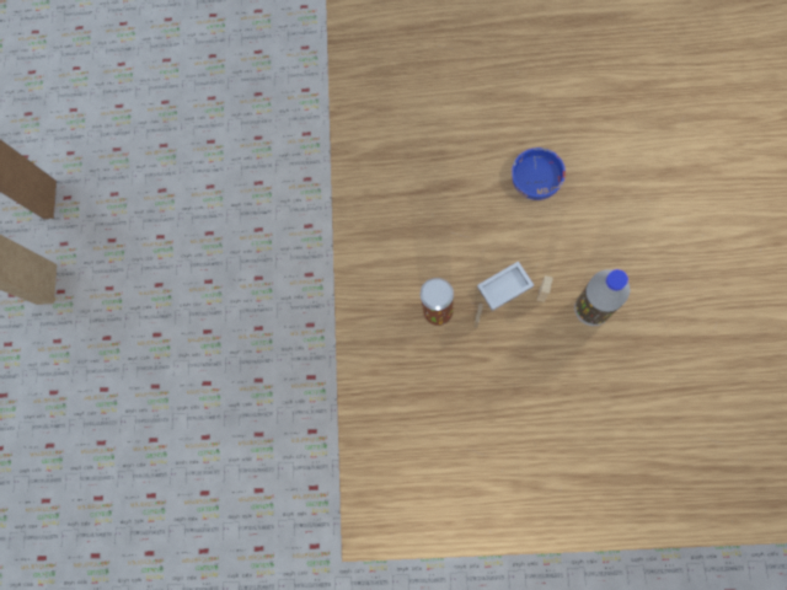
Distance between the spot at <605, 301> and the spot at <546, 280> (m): 0.125 m
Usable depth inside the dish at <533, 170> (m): 0.021 m
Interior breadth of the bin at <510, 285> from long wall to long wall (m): 0.038 m
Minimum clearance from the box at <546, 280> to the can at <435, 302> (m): 0.148 m
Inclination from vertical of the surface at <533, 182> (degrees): 90°
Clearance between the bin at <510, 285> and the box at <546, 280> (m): 0.012 m
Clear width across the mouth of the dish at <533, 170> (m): 0.088 m
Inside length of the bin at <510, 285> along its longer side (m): 0.072 m
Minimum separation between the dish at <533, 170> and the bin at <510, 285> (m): 0.124 m
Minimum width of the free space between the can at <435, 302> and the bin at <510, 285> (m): 0.055 m
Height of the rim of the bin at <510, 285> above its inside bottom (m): 0.012 m
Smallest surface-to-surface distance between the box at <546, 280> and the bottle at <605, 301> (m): 0.051 m
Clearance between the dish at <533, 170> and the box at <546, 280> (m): 0.158 m
